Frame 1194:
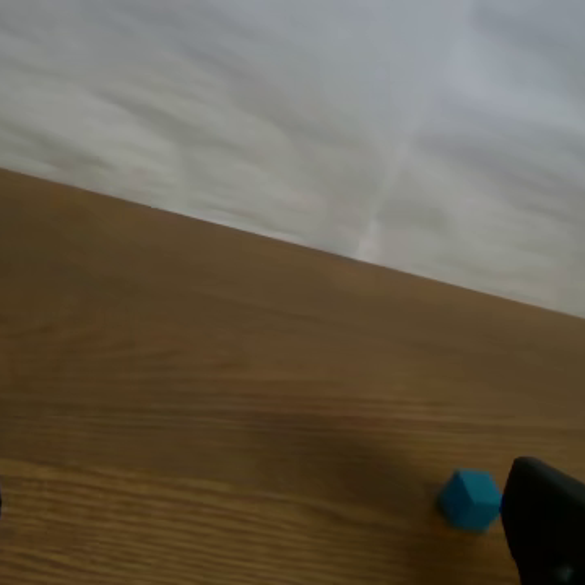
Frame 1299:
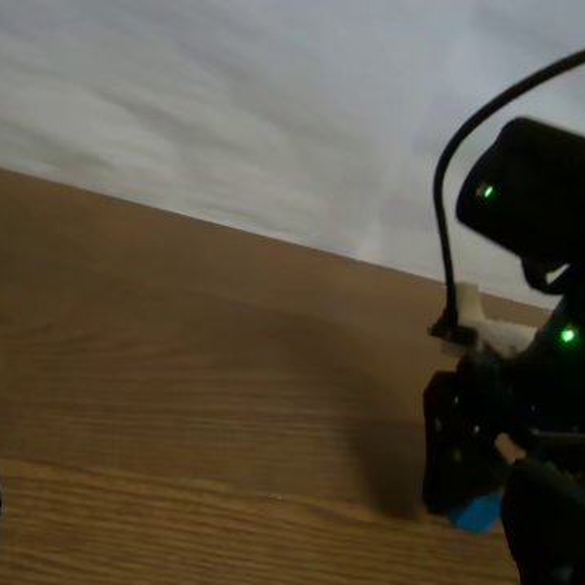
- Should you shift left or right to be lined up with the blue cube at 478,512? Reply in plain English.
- Right, I think.
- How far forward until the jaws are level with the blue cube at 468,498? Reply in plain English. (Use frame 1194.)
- 18.0 cm or so.
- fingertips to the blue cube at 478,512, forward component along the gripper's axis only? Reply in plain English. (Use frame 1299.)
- About 17.4 cm along the axis.
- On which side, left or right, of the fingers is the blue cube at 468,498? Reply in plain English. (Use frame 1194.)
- right
